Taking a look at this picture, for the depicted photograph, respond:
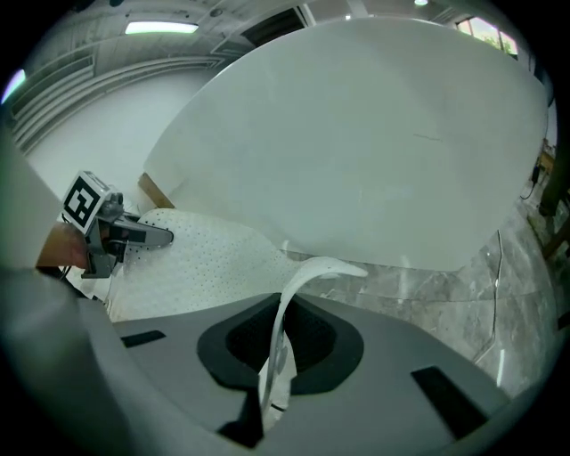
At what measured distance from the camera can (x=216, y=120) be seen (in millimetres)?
250

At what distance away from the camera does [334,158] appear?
0.778 ft

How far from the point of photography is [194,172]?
0.416m

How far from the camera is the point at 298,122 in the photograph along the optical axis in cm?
21.0

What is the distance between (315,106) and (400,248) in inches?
16.31

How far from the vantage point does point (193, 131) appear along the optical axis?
0.287 metres

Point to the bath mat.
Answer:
[205,258]

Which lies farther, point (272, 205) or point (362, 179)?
point (272, 205)

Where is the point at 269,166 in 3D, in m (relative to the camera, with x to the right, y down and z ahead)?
(-0.033, -0.145, 0.306)

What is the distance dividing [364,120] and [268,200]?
30.3 cm

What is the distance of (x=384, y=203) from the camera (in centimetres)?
25.7

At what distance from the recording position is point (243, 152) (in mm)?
299

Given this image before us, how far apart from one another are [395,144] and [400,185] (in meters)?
0.084

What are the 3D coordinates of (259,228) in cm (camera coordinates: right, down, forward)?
(-9.3, 0.4, 52.5)

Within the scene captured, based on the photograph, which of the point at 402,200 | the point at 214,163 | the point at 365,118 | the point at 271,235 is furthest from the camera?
the point at 271,235

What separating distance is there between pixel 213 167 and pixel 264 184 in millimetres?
182

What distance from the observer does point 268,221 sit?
469 millimetres

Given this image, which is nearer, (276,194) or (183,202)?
(276,194)
